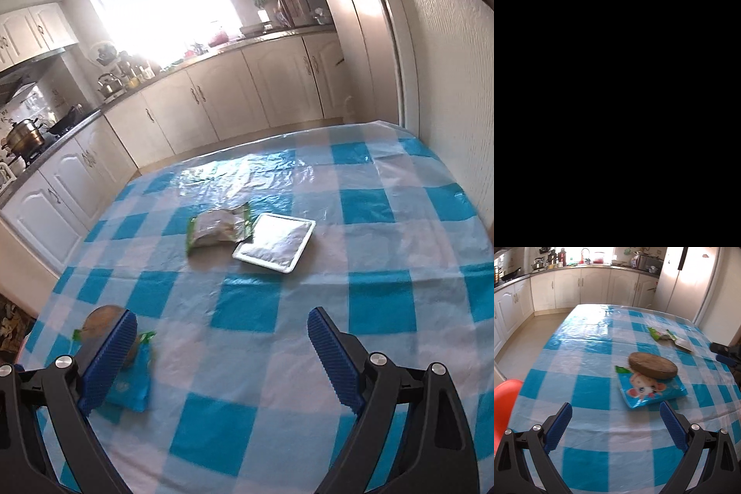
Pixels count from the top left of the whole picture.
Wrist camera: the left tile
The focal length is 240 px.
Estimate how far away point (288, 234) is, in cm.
21.7
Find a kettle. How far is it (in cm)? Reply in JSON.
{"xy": [107, 84], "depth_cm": 160.2}
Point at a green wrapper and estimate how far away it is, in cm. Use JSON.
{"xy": [219, 227], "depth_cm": 24.6}
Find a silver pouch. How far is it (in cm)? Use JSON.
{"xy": [275, 243], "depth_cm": 21.6}
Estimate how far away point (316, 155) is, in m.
0.31
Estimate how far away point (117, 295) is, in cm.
26.0
